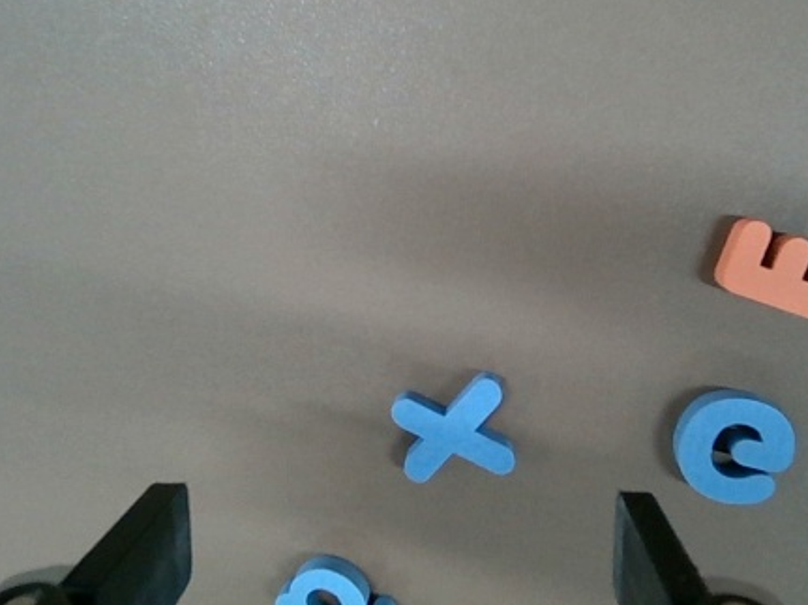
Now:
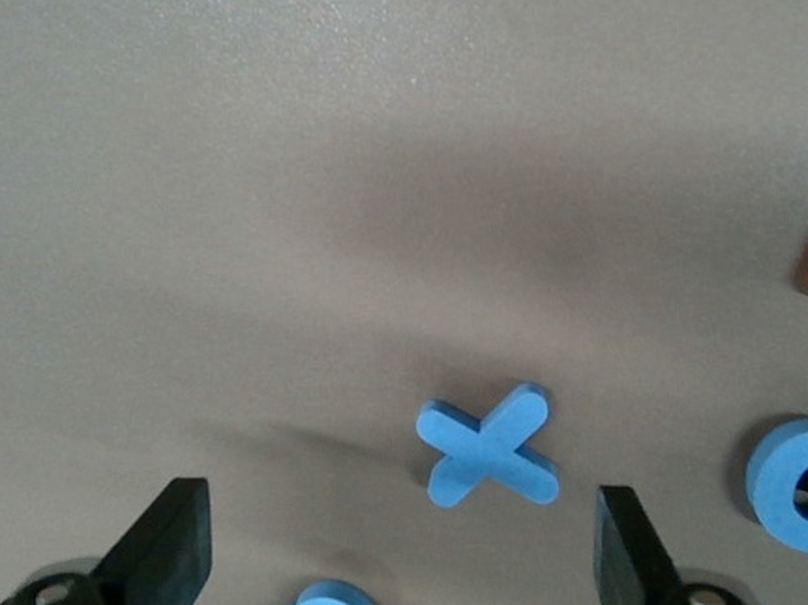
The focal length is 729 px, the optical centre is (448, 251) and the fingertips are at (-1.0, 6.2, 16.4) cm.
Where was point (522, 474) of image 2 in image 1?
[483, 450]
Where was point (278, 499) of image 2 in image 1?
[274, 484]
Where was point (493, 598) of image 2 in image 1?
[466, 562]
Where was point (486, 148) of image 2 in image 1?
[439, 176]
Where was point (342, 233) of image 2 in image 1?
[320, 252]
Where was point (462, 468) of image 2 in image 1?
[432, 448]
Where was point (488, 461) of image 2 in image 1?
[453, 440]
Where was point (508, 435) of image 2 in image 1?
[470, 417]
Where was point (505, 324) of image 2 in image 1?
[462, 323]
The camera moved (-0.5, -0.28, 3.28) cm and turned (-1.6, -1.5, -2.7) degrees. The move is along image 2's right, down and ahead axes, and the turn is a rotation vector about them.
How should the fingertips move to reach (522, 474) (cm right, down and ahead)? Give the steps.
Same point in image 1: (483, 450)
Lens distortion: small
With the camera's turn undone = (483, 450) rotated by (1.6, 1.5, 2.7) degrees = (493, 430)
Disparity in y = 430 - 474 = -44 px
Pixels from centre = 430 - 251 = 179 px
Depth = (focal length × move down - pixels from centre × move ahead) / disparity = (729 × (-0.28) - 179 × 3.28) / (-44) = (-204.12 - 587.12) / (-44) = -791.24 / (-44) = 18.0 cm
Right of the camera = (x - centre x) × depth / focal length = (522 - 448) × 18.0 / 729 = 1.8 cm
Down from the camera = (y - centre y) × depth / focal length = (474 - 251) × 18.0 / 729 = 5.5 cm
Offset = (right, down, depth) - fingertips = (1.8, 5.5, 18.0) - (-1.0, 6.2, 16.4) = (2.8, -0.7, 1.6) cm
If I closed now, would that point be between the fingertips? no
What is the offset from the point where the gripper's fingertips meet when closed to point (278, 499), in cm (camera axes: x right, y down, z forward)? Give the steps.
Same point in image 1: (274, 484)
Lens distortion: small
With the camera's turn undone = (274, 484) rotated by (1.6, 1.5, 2.7) degrees = (285, 453)
Disparity in y = 453 - 499 = -46 px
Pixels from centre = 453 - 251 = 202 px
Depth = (focal length × move down - pixels from centre × move ahead) / disparity = (729 × (-0.28) - 202 × 3.28) / (-46) = (-204.12 - 662.56) / (-46) = -866.68 / (-46) = 18.8 cm
Right of the camera = (x - centre x) × depth / focal length = (278 - 448) × 18.8 / 729 = -4.4 cm
Down from the camera = (y - centre y) × depth / focal length = (499 - 251) × 18.8 / 729 = 6.4 cm
Offset = (right, down, depth) - fingertips = (-4.4, 6.4, 18.8) - (-1.0, 6.2, 16.4) = (-3.4, 0.2, 2.4) cm
If I closed now, would that point be between the fingertips? no
